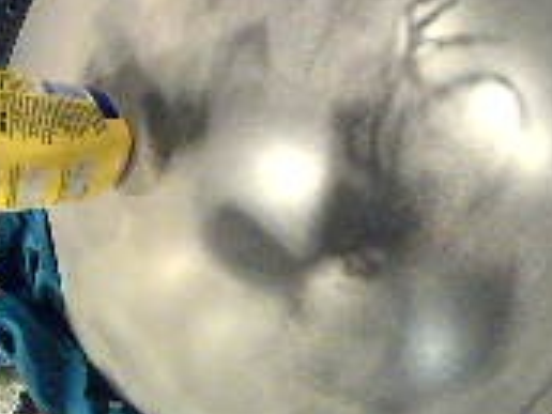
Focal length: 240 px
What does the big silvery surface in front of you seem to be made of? It seems to be made of shiny metal.
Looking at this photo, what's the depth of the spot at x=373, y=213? Around 88 millimeters.
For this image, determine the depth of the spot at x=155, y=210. Around 128 millimeters.
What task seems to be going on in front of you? Unclear, perhaps handling the yellow object
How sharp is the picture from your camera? The picture is blurry and low in detail.
